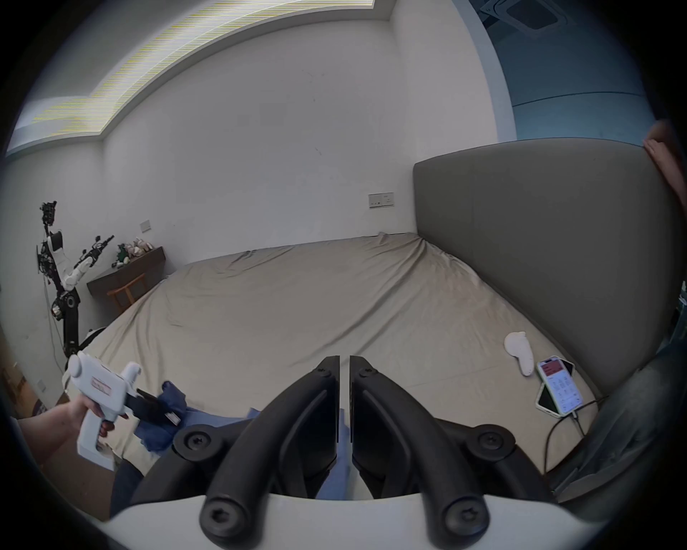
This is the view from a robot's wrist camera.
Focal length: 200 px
In three-dimensional space, how far apart are the point at x=274, y=223 and the point at x=383, y=414 in m? A rough figure will do. -> ~1.5 meters
Quick one: depth of the point at x=181, y=298 in m? A rough figure will do. -> ~0.9 meters
Determine whether the point at x=478, y=202 or the point at x=383, y=414 is closer to the camera. -> the point at x=383, y=414
From the camera, how far is the point at x=249, y=222 in m? A rough figure will do. -> ~1.4 meters
Of the point at x=256, y=172 and the point at x=211, y=255, which one is farther from the camera? -> the point at x=211, y=255
how far the point at x=249, y=222 from the point at x=181, y=298
Report lengths in m. A rough figure will do. -> ~0.8 meters
